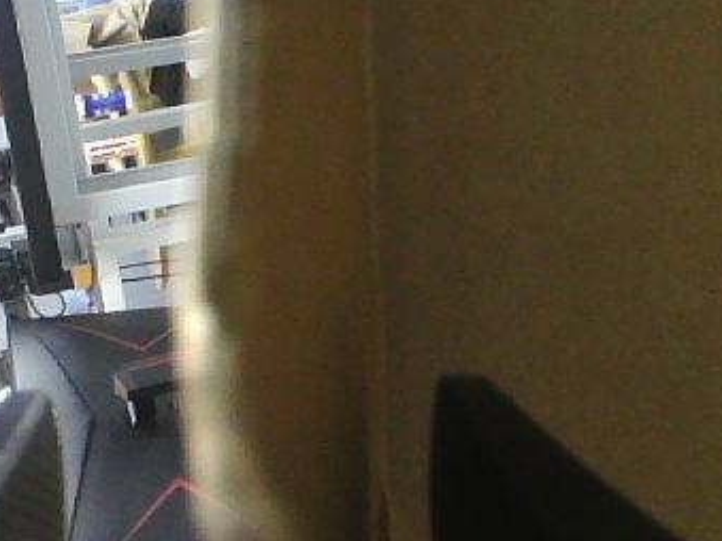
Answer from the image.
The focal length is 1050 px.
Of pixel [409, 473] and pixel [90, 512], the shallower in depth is pixel [409, 473].
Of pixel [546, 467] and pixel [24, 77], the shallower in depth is pixel [546, 467].
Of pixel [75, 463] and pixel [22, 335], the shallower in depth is pixel [75, 463].
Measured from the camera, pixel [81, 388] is 1.57m away.
